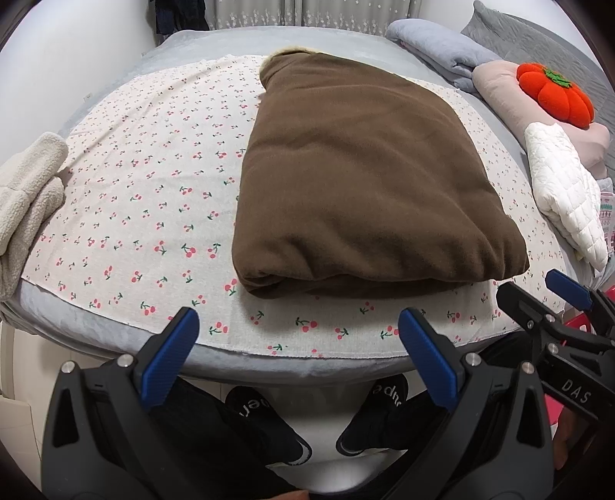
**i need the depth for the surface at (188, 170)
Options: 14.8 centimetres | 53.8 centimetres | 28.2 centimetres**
28.2 centimetres

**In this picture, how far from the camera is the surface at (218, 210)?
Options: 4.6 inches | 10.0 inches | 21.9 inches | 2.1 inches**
10.0 inches

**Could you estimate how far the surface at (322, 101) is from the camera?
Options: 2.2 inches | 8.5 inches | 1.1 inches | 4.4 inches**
8.5 inches

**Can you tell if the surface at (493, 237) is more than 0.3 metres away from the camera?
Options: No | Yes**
No

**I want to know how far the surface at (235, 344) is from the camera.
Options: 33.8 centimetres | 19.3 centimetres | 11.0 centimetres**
19.3 centimetres

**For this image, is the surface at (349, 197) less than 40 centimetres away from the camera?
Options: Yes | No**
Yes

